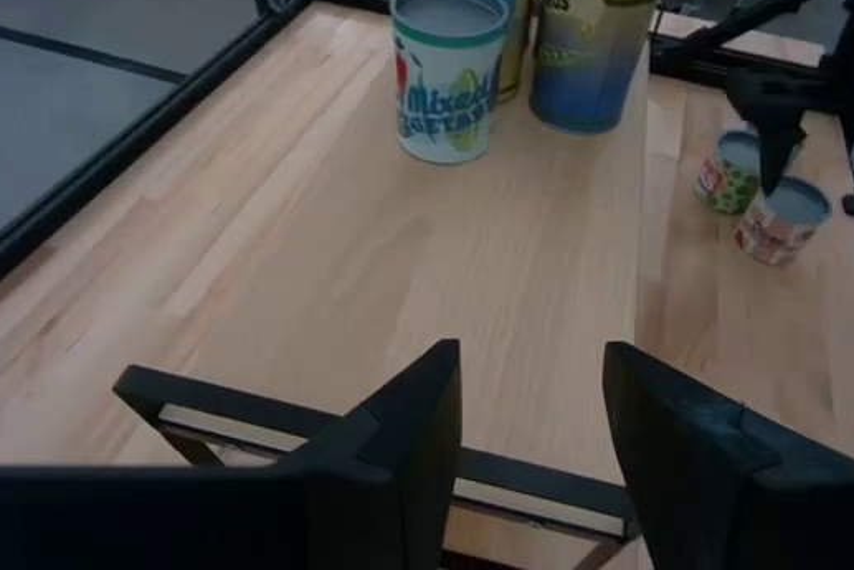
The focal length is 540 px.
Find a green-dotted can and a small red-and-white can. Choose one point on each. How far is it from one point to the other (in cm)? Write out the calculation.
Green-dotted can: at (729, 175), depth ≈ 51.4 cm
Small red-and-white can: at (783, 217), depth ≈ 47.2 cm
Gap across the image ≈ 5.4 cm
Depth gap = 51.4 − 47.2 = 4.2 cm
Total distance = √(gap across the image² + depth gap²) = √(5.4² + 4.2²) = 6.8 cm
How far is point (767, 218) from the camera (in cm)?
48.3
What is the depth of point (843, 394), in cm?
42.7
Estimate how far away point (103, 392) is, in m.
0.377
